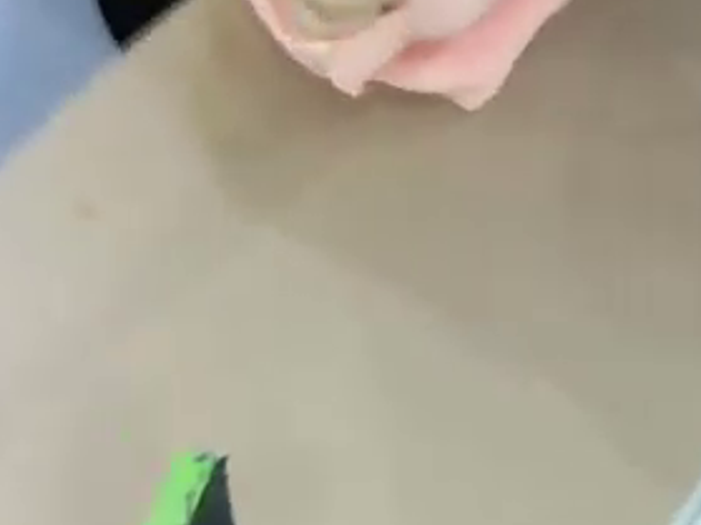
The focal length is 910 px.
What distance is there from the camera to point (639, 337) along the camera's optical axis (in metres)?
0.65

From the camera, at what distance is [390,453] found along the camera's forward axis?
2.076ft

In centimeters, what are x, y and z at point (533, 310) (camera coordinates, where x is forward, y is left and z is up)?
(66.6, -13.5, -3.6)

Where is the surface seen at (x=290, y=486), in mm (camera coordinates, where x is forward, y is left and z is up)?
(628, 45, -156)

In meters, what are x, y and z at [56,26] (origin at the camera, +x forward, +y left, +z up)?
(1.953, 0.677, 0.520)

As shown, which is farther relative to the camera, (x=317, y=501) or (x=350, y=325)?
(x=350, y=325)

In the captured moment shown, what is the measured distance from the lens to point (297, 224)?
2.331 feet

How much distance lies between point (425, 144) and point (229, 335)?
219 mm

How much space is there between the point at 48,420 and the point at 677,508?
463 mm

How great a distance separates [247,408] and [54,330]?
0.17m

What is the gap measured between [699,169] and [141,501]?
506 mm

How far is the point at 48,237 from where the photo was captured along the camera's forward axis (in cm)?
72.4

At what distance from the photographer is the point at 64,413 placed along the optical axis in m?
0.66

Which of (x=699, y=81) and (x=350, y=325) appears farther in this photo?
(x=699, y=81)

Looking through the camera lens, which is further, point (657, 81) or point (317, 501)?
point (657, 81)

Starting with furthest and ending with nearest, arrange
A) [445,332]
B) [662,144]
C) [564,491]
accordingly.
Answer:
[662,144] → [445,332] → [564,491]

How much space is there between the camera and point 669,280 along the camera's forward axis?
666 mm

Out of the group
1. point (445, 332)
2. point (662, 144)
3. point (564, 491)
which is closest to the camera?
point (564, 491)

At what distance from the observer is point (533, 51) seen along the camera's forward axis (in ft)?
2.50

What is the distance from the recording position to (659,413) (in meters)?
0.62

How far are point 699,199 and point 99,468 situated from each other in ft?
1.67

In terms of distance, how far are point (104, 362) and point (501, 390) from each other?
29.7 cm

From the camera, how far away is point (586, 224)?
691 mm
